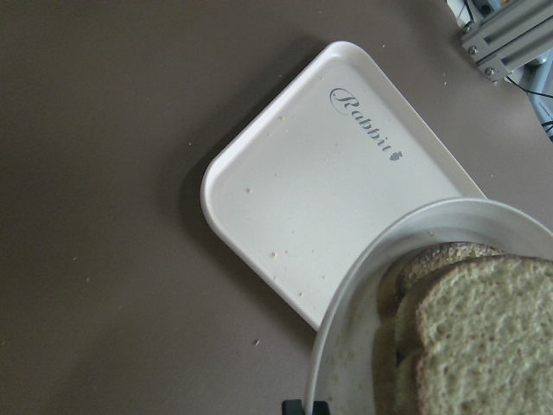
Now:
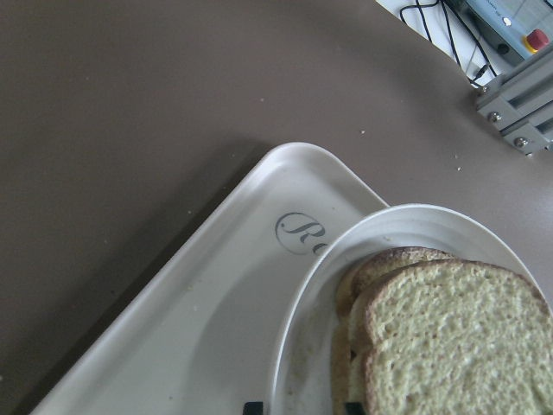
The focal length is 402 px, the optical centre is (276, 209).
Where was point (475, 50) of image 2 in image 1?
[463, 8]
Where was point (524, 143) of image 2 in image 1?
[492, 72]
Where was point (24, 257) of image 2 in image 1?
[194, 83]
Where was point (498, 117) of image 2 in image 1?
[476, 50]
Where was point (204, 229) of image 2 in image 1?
[292, 84]
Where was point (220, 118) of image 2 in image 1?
[295, 20]
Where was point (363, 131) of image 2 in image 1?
[383, 45]
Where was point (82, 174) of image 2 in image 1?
[219, 41]
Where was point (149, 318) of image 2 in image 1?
[263, 129]
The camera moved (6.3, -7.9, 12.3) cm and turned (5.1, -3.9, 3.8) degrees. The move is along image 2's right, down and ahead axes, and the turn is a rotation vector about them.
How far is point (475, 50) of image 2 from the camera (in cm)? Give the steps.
Match in image 1: (463, 8)
Lens distortion: small
Without the rotation = (463, 8) rotated by (-5.1, 3.9, -3.8) degrees = (476, 33)
Disparity in y = 33 - 50 = -17 px
Pixels from centre = 33 - 209 = -176 px
Depth = (focal length · move down - pixels from centre · move ahead) / disparity = (402 · (-7.9) - (-176) · 12.3) / (-17) = (-3175.8 - (-2164.8)) / (-17) = -1011 / (-17) = 59.5 cm
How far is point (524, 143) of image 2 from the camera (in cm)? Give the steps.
Match in image 1: (492, 72)
Lens distortion: small
Without the rotation = (492, 72) rotated by (-5.1, 3.9, -3.8) degrees = (513, 91)
Disparity in y = 91 - 143 = -52 px
Pixels from centre = 91 - 209 = -118 px
Depth = (focal length · move down - pixels from centre · move ahead) / disparity = (402 · (-7.9) - (-118) · 12.3) / (-52) = (-3175.8 - (-1451.4)) / (-52) = -1724.4 / (-52) = 33.2 cm
